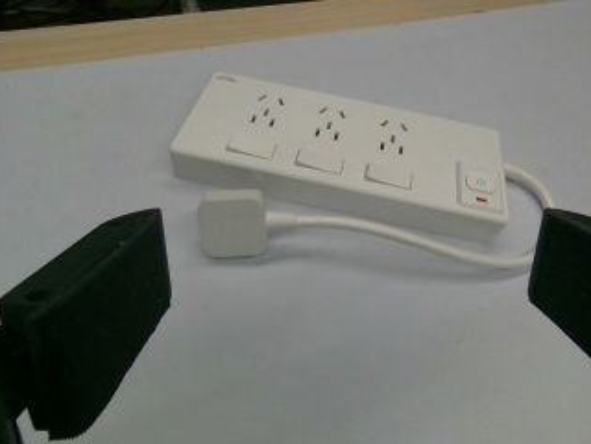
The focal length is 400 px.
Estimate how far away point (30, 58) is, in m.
0.356
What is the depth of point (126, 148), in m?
0.275
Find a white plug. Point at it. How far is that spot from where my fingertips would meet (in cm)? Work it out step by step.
Where the fingertips would meet: at (357, 248), depth ≈ 11.4 cm
White plug: at (231, 222), depth ≈ 21.7 cm
Forward = object depth - fingertip depth = 21.7 - 11.4 = 10.3 cm
Right of the fingertips ≈ -5.9 cm
Down from the fingertips ≈ -0.7 cm
Straight-line distance = √(forward² + right² + down²) = √(10.3² + (-5.9)² + (-0.7)²) = 11.9 cm
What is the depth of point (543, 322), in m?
0.233
